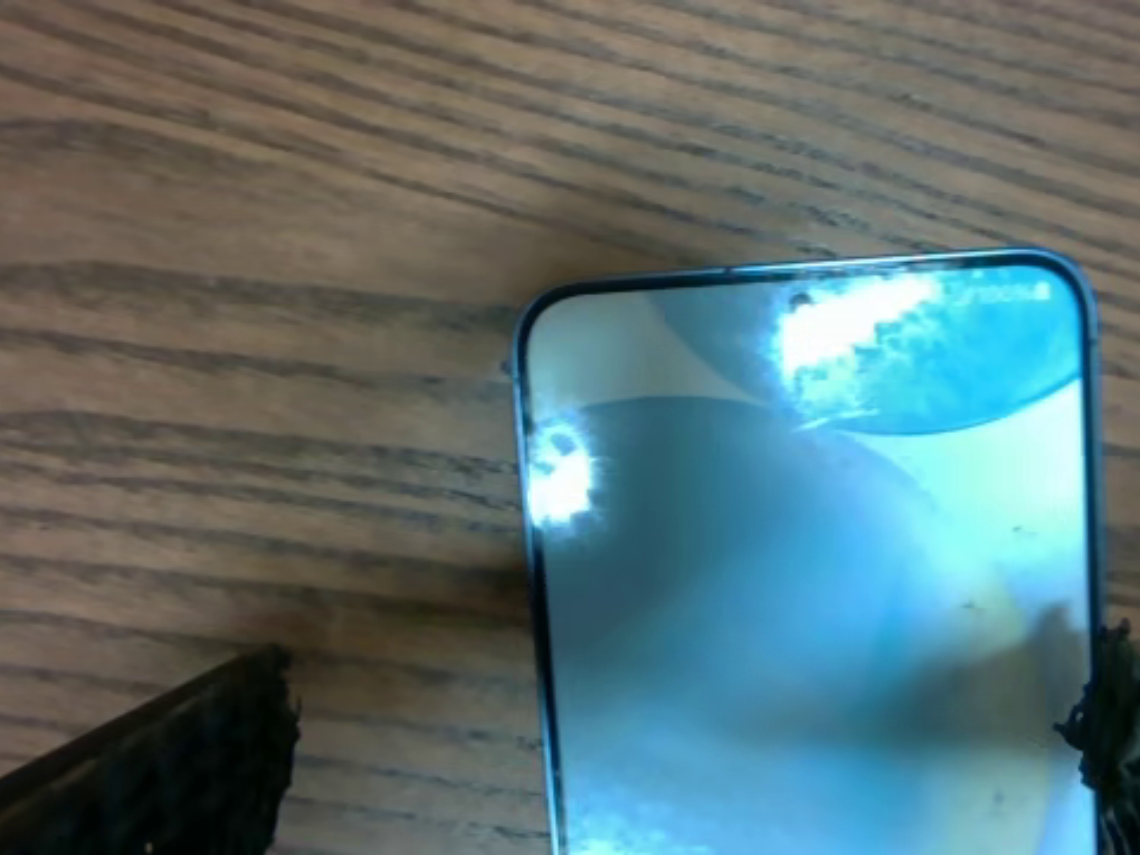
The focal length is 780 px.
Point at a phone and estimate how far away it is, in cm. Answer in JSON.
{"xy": [811, 426], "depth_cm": 9.9}
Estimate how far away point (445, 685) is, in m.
0.111
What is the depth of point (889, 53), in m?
0.105
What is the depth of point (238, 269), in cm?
10.7
